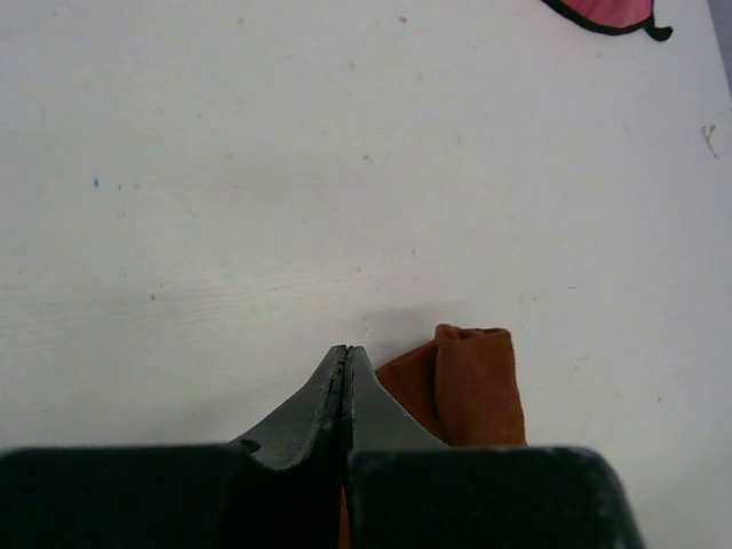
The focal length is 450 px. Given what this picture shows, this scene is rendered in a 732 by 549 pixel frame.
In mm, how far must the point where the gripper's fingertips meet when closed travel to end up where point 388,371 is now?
118

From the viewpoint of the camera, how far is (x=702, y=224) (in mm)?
499

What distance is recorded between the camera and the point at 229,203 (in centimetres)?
24.9

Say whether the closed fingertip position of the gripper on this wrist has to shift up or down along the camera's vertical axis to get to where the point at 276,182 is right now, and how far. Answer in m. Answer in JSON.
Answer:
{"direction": "up", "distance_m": 0.081}

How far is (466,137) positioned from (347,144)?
0.347 ft

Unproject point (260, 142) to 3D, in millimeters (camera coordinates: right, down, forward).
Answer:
(-67, -81, 265)

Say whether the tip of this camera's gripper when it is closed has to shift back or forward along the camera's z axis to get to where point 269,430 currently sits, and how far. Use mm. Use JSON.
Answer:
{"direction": "back", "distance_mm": 68}

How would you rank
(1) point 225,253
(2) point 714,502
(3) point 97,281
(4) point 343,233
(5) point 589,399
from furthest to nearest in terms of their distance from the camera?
(2) point 714,502
(5) point 589,399
(4) point 343,233
(1) point 225,253
(3) point 97,281

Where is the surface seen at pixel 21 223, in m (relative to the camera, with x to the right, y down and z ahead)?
(-0.162, -0.025, 0.202)

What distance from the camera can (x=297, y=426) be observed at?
0.271ft

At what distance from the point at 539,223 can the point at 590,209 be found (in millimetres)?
74

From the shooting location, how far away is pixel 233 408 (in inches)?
9.12

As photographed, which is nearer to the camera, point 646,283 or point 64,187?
point 64,187

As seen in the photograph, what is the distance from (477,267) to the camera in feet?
1.077

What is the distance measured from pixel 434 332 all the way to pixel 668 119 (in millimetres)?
421

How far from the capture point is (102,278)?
0.702 ft

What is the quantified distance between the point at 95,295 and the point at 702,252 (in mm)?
570

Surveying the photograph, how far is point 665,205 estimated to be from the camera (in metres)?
0.467

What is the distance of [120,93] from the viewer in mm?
233

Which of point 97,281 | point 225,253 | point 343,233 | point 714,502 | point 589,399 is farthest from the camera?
point 714,502

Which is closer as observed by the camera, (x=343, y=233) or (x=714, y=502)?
(x=343, y=233)

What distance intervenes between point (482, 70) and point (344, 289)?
23.1 cm

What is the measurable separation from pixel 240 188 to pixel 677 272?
1.451ft

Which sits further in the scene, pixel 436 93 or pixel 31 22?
pixel 436 93

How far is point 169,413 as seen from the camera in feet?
0.713

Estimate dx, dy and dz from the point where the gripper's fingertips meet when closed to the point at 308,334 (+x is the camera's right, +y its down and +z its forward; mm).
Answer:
(-29, 8, 110)

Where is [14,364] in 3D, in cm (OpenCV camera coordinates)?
(-15.7, 3.8, 19.2)
